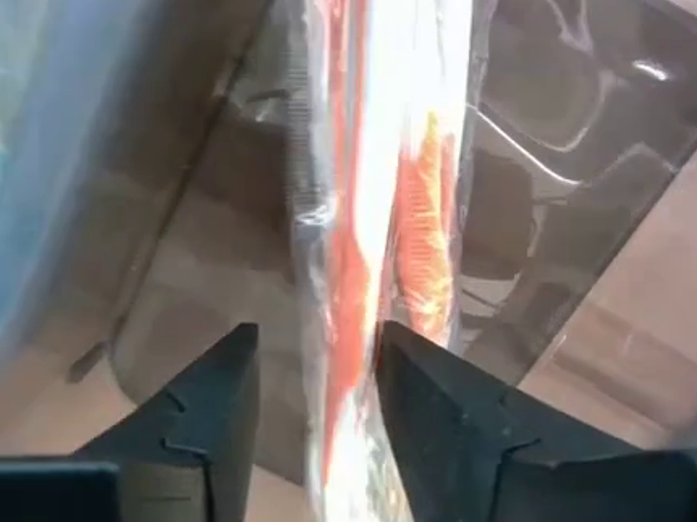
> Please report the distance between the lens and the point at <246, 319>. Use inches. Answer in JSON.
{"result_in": 6.4}
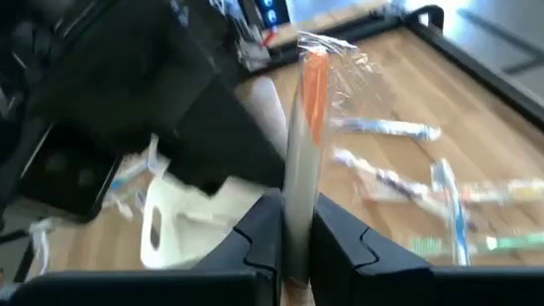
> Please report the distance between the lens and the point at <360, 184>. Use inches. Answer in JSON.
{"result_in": 16.5}
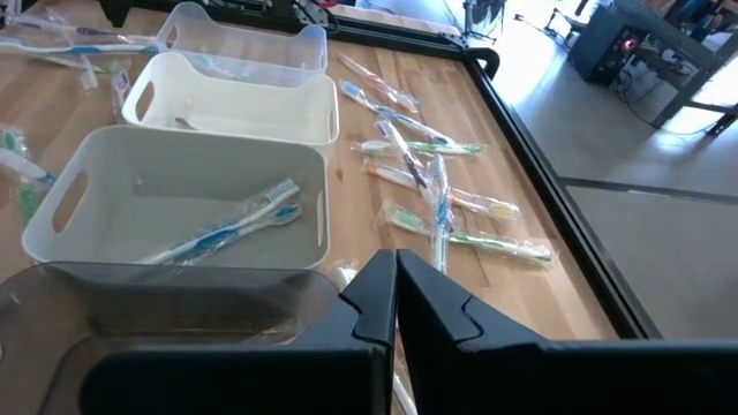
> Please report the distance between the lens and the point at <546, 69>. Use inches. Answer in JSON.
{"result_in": 125.4}
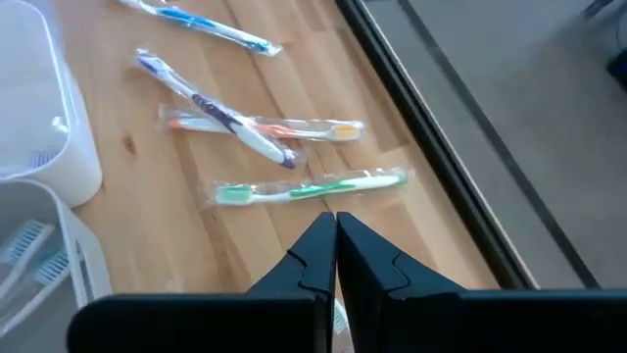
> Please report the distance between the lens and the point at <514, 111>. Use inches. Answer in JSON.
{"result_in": 65.2}
